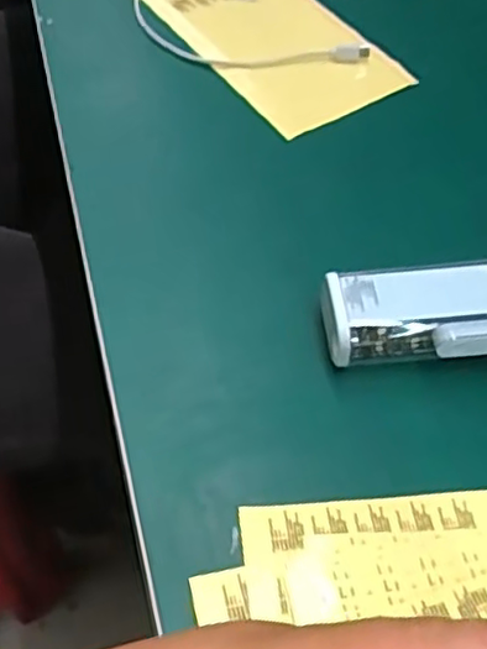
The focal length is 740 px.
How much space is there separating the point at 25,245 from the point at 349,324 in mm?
335

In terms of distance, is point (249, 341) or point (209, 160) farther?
point (209, 160)

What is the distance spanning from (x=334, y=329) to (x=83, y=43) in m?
0.26

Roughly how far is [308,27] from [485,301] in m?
0.24

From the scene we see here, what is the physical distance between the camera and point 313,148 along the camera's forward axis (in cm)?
42.3

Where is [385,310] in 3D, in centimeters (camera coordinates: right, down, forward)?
(6.0, -0.6, 32.2)

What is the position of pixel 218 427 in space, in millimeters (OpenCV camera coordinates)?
(-11, 43, 320)

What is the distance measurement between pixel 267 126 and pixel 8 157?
29.9 centimetres

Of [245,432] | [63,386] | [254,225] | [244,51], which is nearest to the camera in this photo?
[245,432]

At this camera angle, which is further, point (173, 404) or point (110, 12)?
point (110, 12)

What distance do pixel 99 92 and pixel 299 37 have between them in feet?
0.45

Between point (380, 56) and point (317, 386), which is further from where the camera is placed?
point (380, 56)

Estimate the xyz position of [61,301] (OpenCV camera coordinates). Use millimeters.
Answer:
(-135, -18, 540)

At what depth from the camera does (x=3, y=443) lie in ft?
1.66

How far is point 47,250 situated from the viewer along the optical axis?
58.0 centimetres

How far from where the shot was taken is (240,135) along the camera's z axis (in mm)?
421

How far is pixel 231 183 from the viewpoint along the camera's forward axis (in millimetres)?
401

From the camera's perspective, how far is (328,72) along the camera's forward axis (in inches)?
17.91

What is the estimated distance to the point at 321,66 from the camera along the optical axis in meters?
0.46

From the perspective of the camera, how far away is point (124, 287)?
0.37m

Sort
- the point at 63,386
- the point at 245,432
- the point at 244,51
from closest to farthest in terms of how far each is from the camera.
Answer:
the point at 245,432 < the point at 244,51 < the point at 63,386

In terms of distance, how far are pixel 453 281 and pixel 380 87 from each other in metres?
0.17

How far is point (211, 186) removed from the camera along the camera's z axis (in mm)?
401
